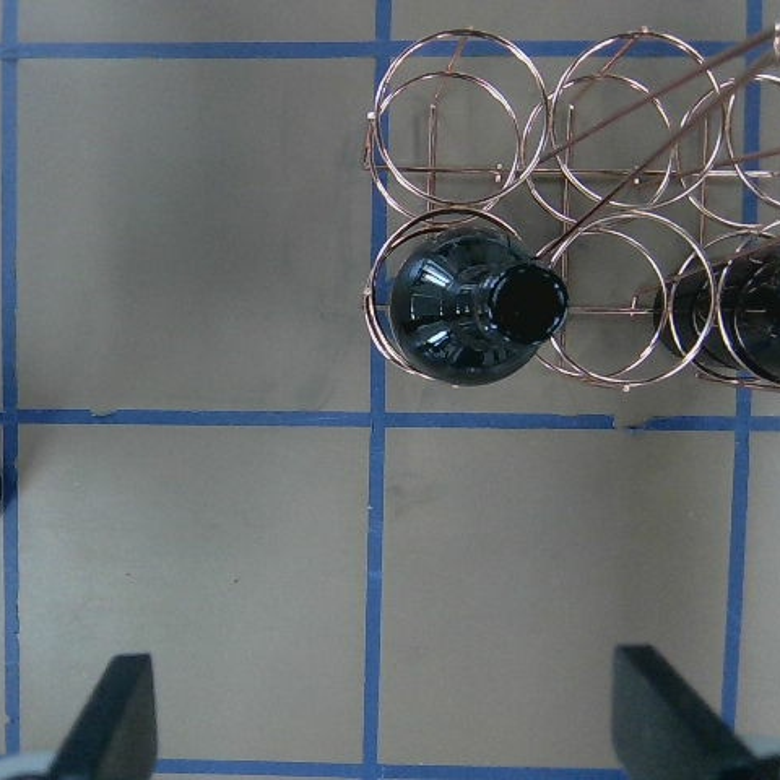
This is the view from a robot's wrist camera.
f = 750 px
tcp to the bottle located at 475,307 along the approach axis, how far
A. 21.4 centimeters B. 10.0 centimeters
B. 10.0 centimeters
Before grasping the bottle located at 475,307, does the gripper need to go left?
A. No B. Yes
A. No
how far up or down should you move the gripper, in its own frame, to line up on the bottle located at 475,307?
A. up by 7.7 centimeters B. down by 7.7 centimeters
A. up by 7.7 centimeters
